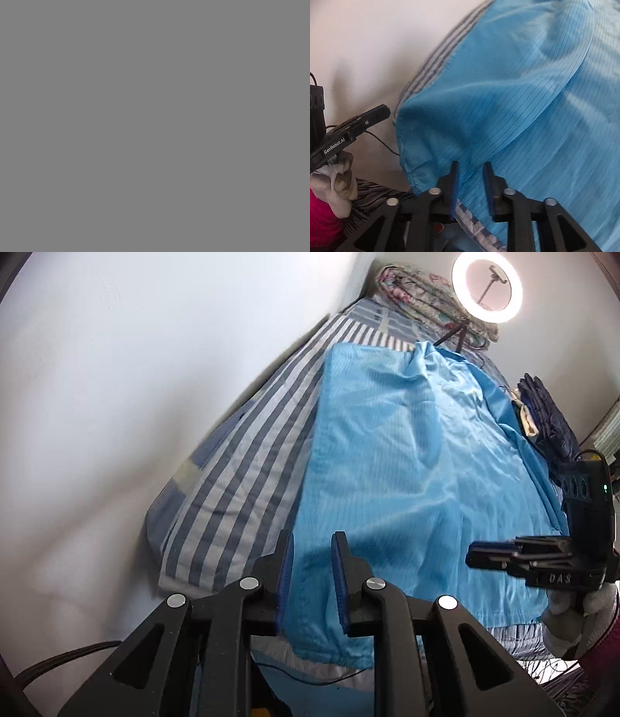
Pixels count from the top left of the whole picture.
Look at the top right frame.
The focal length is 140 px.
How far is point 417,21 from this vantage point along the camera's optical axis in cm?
23.7

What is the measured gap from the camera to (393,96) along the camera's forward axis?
1.046 feet

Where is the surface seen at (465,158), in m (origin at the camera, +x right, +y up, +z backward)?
(0.001, -0.032, -0.136)

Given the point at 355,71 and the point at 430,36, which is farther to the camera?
the point at 430,36

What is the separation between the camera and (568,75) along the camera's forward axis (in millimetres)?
101

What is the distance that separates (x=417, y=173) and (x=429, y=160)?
2.5cm

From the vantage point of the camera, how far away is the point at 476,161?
128mm

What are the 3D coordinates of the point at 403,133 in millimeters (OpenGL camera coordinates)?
(-88, -11, -183)

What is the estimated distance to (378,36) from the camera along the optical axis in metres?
0.207

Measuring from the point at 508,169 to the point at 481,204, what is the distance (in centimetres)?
4.4

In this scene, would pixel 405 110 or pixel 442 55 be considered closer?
pixel 405 110

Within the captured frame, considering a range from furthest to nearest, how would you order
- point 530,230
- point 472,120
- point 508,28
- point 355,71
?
point 355,71, point 508,28, point 472,120, point 530,230

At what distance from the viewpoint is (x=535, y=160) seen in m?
0.104

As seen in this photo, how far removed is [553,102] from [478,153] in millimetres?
85

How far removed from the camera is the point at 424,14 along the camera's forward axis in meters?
0.234

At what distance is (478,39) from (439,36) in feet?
0.540

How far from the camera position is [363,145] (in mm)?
345

